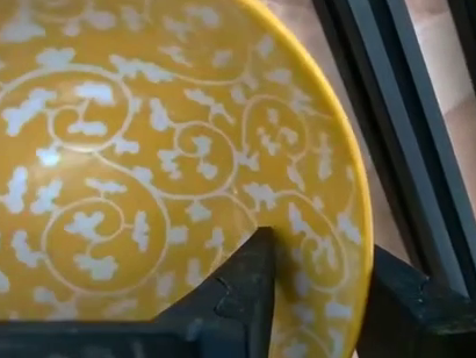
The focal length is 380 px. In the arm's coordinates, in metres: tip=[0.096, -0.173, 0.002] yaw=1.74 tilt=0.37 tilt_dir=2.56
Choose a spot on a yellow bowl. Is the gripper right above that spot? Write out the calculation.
Yellow bowl: at (95, 155)
Spot straight below the gripper: (288, 231)
Gap right in the picture ≈ -0.057 m
Gap up in the picture ≈ 0.026 m
Picture right, in the arm's axes = (cos(yaw), sin(yaw)) = (cos(1.74), sin(1.74)) = (-0.168, 0.986)
Picture up, in the arm's axes = (-sin(yaw), cos(yaw)) = (-0.986, -0.168)
Move = gap right × picture right + gap up × picture up = -0.057 × (-0.168, 0.986) + 0.026 × (-0.986, -0.168) = (-0.016, -0.061) m
Target = tip + move = (0.096, -0.173) + (-0.016, -0.061) = (0.080, -0.234) m
Length of the move = √((-0.016)² + (-0.061)²) = 0.063 m
Lined up (within 0.02 m)? 0.063 ≥ 0.02, so no
